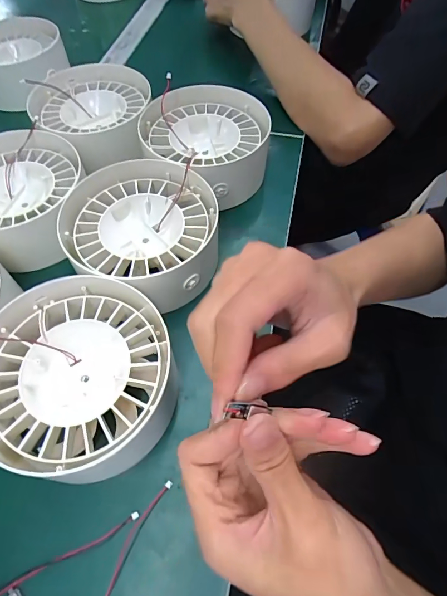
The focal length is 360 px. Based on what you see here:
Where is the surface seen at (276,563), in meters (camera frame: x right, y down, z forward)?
(0.022, 0.112, 0.158)

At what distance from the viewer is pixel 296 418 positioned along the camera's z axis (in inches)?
6.79

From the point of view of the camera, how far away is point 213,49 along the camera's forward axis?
59.6 cm

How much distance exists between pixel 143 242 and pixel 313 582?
0.931 ft

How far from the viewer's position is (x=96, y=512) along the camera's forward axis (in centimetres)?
25.6

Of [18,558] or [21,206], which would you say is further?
[21,206]

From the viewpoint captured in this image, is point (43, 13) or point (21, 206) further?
point (43, 13)

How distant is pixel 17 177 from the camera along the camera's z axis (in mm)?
376

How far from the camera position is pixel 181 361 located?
30.9 cm

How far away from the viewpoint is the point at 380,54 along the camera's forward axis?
0.410 m

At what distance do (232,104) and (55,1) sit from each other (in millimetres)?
682

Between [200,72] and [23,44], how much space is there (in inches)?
10.68

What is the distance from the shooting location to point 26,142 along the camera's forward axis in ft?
1.255

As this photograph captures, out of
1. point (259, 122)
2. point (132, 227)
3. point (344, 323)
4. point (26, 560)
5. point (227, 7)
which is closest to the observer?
point (344, 323)

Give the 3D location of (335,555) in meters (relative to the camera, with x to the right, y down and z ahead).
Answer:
(0.045, 0.104, 0.153)

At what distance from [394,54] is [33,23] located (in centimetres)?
50.6

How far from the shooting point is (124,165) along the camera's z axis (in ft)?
1.151

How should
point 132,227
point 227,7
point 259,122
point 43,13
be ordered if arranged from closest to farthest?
point 132,227, point 259,122, point 227,7, point 43,13

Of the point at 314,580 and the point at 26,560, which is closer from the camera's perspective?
the point at 314,580

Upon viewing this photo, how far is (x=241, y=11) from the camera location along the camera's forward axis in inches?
18.93

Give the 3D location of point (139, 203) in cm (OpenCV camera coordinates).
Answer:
(-8.3, -9.3, 35.2)

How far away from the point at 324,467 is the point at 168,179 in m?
0.322

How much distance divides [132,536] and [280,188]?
1.213ft
